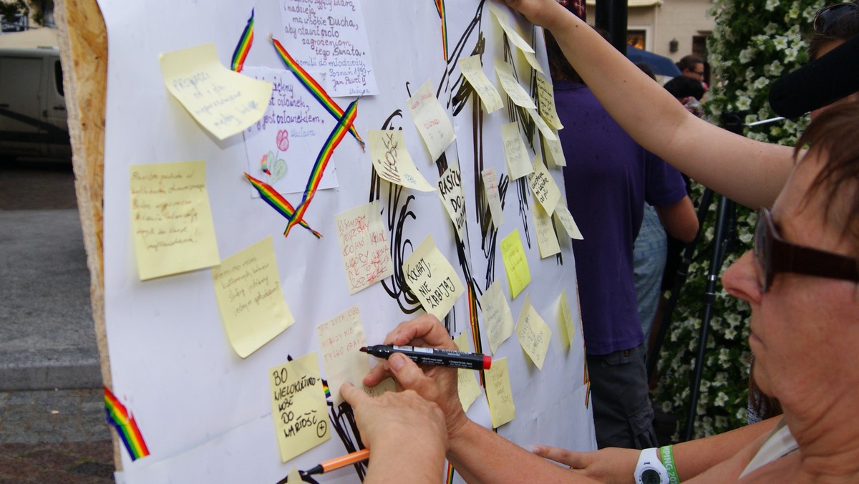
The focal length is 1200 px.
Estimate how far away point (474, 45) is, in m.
1.190
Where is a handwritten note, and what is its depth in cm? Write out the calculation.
Location: (287, 134)
Edge pixels: (280, 71), (293, 192)
Apparent span = sqrt((293 - 280)^2 + (192 - 71)^2) = 122 px
Real span: about 9.2 cm
Distance from the camera = focal length * real span / apparent span = 1200 * 9.2 / 122 = 90.5 cm
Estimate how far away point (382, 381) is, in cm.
100.3
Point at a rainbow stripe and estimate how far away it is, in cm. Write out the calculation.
Location: (323, 162)
Edge pixels: (285, 235), (356, 99)
Apparent span = sqrt((356 - 285)^2 + (235 - 99)^2) = 153 px
Real span: about 12.0 cm
Distance from the camera = focal length * real span / apparent span = 1200 * 12.0 / 153 = 94.1 cm
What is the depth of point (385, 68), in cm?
102.5
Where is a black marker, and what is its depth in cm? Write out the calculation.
Location: (433, 356)
Edge pixels: (361, 348), (491, 364)
Apparent span = sqrt((491 - 361)^2 + (364 - 348)^2) = 131 px
Real span: about 10.8 cm
Distance from the camera = focal length * real span / apparent span = 1200 * 10.8 / 131 = 98.9 cm
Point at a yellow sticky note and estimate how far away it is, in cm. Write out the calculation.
Location: (172, 218)
Edge pixels: (167, 163), (176, 273)
Apparent span = sqrt((176 - 167)^2 + (273 - 163)^2) = 110 px
Real span: about 7.5 cm
Distance from the camera = focal length * real span / apparent span = 1200 * 7.5 / 110 = 81.8 cm
